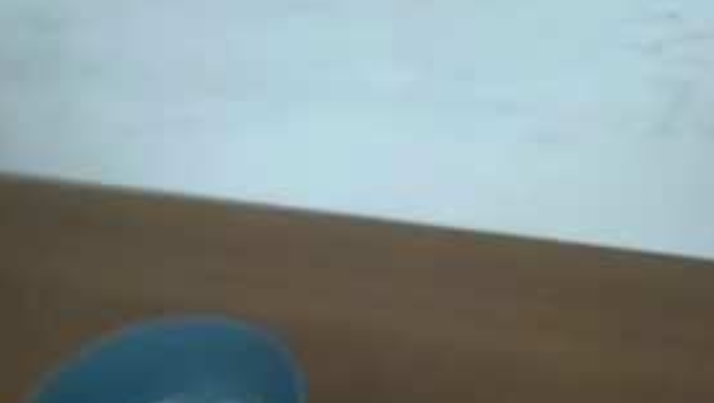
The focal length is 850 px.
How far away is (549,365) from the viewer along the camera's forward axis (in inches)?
23.94

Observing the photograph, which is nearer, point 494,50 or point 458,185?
point 494,50

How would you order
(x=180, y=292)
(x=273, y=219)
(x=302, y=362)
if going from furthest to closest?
(x=273, y=219) > (x=180, y=292) > (x=302, y=362)

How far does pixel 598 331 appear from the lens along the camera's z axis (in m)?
0.632

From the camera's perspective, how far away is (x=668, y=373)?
1.942 feet

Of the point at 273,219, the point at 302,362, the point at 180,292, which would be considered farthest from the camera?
the point at 273,219

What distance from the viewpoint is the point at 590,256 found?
70.9 cm

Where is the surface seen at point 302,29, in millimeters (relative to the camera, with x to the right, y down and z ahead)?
(-44, -138, 702)

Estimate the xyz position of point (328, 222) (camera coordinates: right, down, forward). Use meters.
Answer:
(-0.026, 0.021, 0.783)

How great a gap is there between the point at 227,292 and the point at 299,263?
6.9 cm

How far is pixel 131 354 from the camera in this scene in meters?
0.528

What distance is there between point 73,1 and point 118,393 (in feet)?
1.272

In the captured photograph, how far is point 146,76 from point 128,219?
13.7 centimetres

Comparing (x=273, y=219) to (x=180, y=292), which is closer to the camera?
(x=180, y=292)

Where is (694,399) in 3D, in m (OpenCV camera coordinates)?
(0.235, 0.137, 0.569)

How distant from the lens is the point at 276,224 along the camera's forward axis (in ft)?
2.592

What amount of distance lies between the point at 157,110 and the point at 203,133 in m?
0.048

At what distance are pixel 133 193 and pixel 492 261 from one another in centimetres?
37.1

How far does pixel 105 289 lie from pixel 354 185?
0.777 feet

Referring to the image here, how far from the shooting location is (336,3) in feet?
2.227

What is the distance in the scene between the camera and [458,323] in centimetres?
65.5

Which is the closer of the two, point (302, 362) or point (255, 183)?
point (302, 362)

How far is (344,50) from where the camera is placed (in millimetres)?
700
